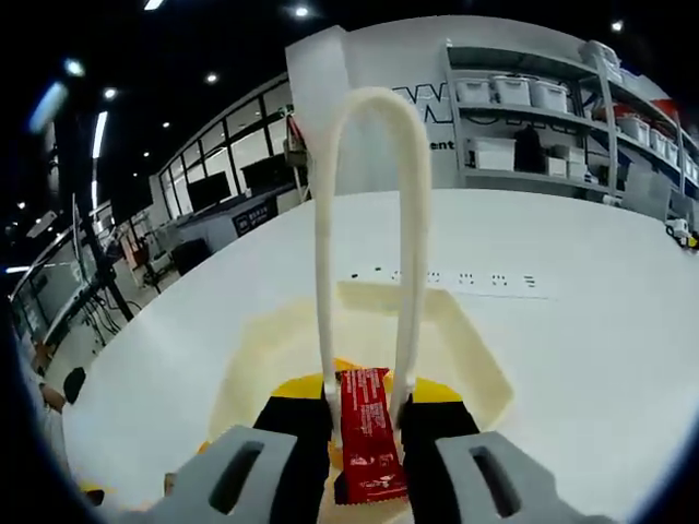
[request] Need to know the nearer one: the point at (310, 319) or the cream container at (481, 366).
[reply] cream container at (481, 366)
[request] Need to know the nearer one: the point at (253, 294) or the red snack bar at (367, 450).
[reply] red snack bar at (367, 450)
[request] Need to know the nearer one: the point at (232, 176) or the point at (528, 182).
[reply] point at (528, 182)
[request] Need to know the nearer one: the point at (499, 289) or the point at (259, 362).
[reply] point at (259, 362)
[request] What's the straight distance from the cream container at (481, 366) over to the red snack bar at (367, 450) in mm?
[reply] 101
